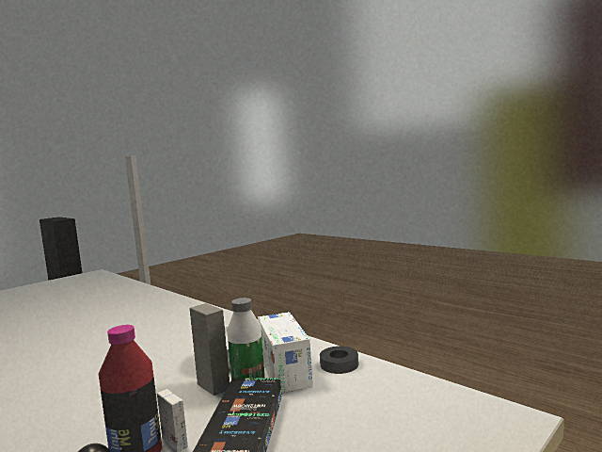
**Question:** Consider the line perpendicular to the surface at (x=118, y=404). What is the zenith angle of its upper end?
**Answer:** Approx. 90°.

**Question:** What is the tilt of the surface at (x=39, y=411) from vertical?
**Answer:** Approx. 90°.

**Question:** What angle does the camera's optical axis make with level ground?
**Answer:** Approx. 8°.

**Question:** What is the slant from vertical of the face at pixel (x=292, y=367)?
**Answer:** Approx. 0°.

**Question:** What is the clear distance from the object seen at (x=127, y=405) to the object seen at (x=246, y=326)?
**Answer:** Approx. 13.3cm.

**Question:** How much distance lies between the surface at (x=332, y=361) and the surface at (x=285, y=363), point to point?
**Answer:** Approx. 9.7cm.

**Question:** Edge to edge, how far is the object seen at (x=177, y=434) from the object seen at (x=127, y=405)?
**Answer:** Approx. 0.5cm.

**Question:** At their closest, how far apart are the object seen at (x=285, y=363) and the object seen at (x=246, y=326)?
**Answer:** Approx. 1.0cm.

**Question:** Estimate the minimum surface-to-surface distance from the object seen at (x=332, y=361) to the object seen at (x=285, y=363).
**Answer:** Approx. 3.1cm.

